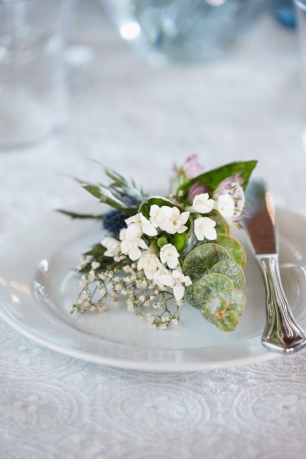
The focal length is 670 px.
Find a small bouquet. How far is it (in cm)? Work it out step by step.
Position in the image: (169, 247)
Edge pixels: (71, 311), (243, 205)
Apparent span = √((243 - 71)² + (311 - 205)²) = 202 px
Real span ≈ 11.5 cm
Distance = focal length × real span / apparent span = 670 × 11.5 / 202 = 38.1 cm
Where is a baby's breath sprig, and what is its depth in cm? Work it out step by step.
Position in the image: (126, 289)
Edge pixels: (81, 277), (178, 311)
Apparent span = √((178 - 81)² + (311 - 277)²) = 103 px
Real span ≈ 5.9 cm
Distance = focal length × real span / apparent span = 670 × 5.9 / 103 = 38.4 cm
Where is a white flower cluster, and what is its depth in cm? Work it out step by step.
Position in the image: (167, 250)
Edge pixels: (115, 260), (231, 198)
Apparent span = √((231 - 115)² + (260 - 198)²) = 132 px
Real span ≈ 7.2 cm
Distance = focal length × real span / apparent span = 670 × 7.2 / 132 = 36.5 cm
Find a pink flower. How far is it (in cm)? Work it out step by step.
Position in the image: (234, 193)
Edge pixels: (229, 177), (238, 224)
Apparent span = √((238 - 229)² + (224 - 177)²) = 48 px
Real span ≈ 2.8 cm
Distance = focal length × real span / apparent span = 670 × 2.8 / 48 = 39.1 cm
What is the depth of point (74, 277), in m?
0.413
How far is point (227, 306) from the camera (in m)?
0.352
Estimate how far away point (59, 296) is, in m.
0.398
